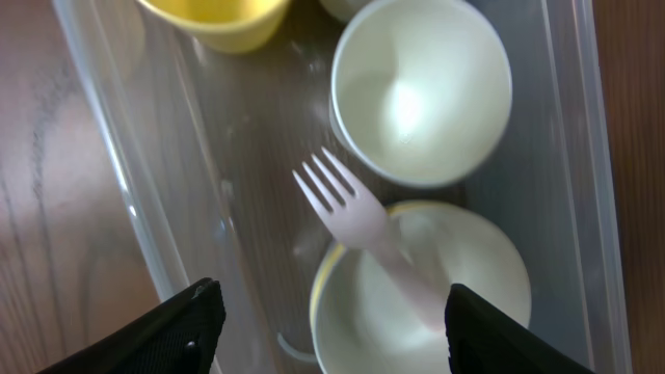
The side of the gripper that the yellow cup at (x=234, y=25) is on is the left.
The side of the gripper that the container at (x=213, y=118) is on is the left.
The side of the gripper that the white bowl at (x=407, y=91) is on is the right.
Along where the gripper points, the separation between its tips and the container at (x=213, y=118) is thirteen centimetres.
